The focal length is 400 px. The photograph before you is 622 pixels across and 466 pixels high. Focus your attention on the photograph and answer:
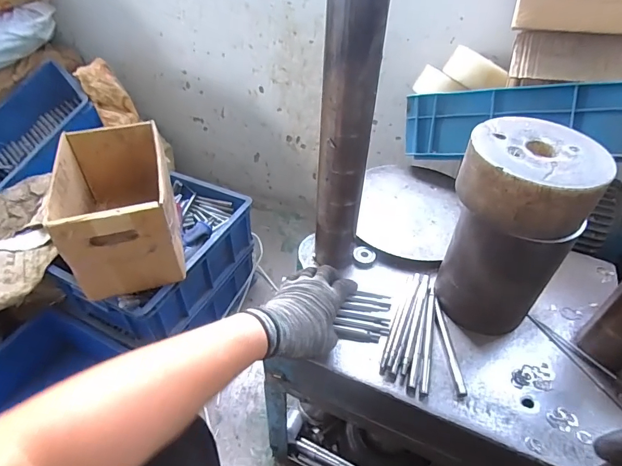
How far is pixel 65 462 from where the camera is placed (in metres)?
0.287

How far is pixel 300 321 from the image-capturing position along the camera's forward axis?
1.565ft

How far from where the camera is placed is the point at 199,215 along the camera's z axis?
3.352 ft

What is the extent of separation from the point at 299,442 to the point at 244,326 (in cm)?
49.8

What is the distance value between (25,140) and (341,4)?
124.9 centimetres

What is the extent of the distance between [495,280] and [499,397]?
145mm

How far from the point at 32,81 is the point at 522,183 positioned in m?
1.410

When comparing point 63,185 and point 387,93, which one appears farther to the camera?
point 387,93

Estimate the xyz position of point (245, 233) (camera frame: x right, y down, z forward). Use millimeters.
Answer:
(-168, 1, 1039)

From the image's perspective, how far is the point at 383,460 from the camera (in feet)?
2.455

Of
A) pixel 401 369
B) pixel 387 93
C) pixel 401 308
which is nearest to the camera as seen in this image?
pixel 401 369

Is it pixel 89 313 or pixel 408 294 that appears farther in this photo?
pixel 89 313

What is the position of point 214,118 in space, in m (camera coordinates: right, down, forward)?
(-0.319, -0.380, 1.331)

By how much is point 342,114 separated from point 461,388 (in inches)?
14.43

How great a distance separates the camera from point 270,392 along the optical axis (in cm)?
65.2

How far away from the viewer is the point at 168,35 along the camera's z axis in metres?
1.206

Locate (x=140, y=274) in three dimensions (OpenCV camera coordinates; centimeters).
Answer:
(-32.9, 8.1, 77.6)

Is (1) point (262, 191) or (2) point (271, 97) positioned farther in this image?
(1) point (262, 191)

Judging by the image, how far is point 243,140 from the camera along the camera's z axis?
4.428ft

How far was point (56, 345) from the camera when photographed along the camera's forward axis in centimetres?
90.1

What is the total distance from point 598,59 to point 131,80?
1321 millimetres

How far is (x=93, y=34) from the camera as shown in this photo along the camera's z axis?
131.4 centimetres

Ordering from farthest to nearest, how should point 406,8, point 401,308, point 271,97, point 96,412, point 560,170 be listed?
point 271,97
point 406,8
point 401,308
point 560,170
point 96,412
